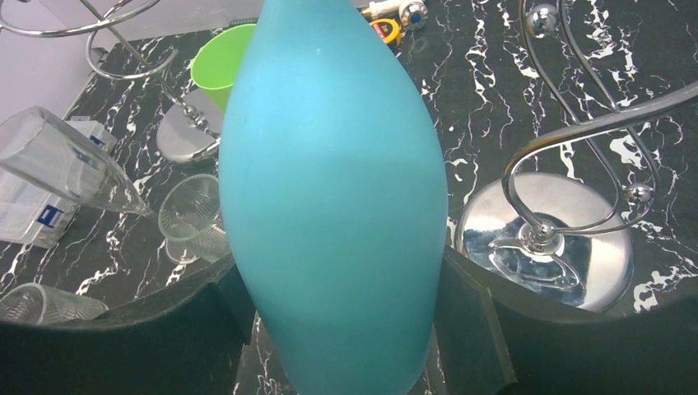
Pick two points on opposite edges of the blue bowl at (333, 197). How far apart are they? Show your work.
Physical size ≈ 6.1 cm
Edges: (221, 197), (447, 197)
Size in the image = 447 - 221 = 226 px
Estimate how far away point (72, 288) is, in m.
0.457
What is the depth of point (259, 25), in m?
0.086
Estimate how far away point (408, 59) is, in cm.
49.5
